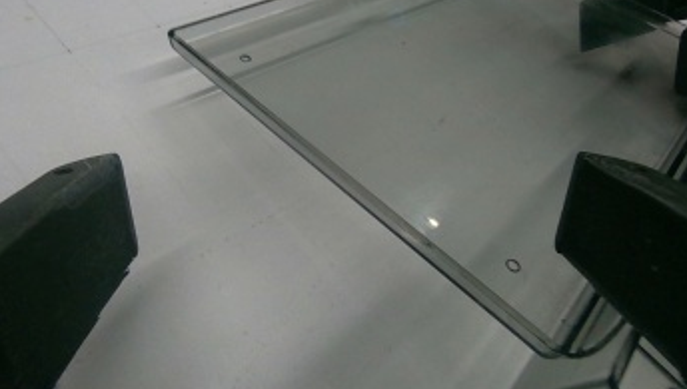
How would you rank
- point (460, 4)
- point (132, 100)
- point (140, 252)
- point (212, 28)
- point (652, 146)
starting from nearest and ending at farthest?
point (140, 252)
point (132, 100)
point (212, 28)
point (652, 146)
point (460, 4)

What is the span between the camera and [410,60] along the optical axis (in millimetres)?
179

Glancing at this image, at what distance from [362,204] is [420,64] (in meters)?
0.080

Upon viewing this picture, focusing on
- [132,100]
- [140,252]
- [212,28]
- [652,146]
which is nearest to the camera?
[140,252]

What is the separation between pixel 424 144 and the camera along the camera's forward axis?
15.5cm

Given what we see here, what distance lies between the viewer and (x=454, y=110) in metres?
0.170

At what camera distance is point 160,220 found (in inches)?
4.26

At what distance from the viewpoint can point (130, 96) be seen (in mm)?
125

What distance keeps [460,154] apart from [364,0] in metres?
0.086

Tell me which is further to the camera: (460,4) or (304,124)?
(460,4)

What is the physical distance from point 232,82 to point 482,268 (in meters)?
0.097

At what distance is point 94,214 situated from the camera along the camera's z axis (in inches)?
2.41

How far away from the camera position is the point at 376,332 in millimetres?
111

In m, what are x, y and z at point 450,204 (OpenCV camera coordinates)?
(0.035, 0.003, 0.143)

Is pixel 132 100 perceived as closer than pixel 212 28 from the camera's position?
Yes

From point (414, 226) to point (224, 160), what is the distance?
0.060 meters

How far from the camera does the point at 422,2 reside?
0.208 meters

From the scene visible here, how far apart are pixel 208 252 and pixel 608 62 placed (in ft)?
0.734

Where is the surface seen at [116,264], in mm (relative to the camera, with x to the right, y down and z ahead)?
(-36, 11, 67)

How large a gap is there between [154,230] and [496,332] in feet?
0.315

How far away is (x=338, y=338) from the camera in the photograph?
0.107 meters

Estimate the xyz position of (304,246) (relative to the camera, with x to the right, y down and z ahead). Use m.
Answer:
(-0.011, 0.014, 0.118)

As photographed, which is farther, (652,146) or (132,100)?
(652,146)
